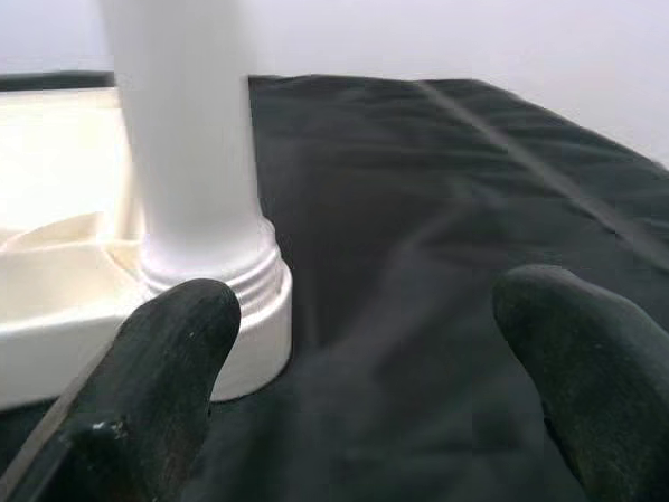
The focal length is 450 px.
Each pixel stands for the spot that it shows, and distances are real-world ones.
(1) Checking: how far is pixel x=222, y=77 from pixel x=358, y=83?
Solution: Around 49.5 cm, point to point.
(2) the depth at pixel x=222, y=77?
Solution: Estimated at 12.9 cm.
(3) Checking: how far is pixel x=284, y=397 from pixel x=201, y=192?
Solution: approx 8.2 cm
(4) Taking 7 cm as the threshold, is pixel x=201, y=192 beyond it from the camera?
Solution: Yes
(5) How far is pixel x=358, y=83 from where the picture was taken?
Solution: 58.9 cm from the camera.
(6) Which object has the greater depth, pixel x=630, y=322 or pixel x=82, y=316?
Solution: Farther: pixel x=82, y=316
